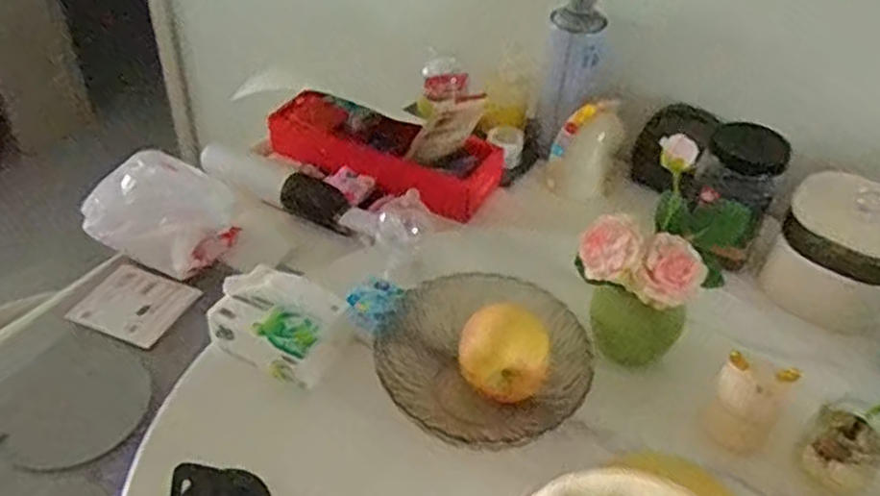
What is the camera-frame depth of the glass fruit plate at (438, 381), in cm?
77.5
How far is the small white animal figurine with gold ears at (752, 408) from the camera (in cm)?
71.1
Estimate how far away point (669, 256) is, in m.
0.700
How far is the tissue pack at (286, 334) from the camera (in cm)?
76.8
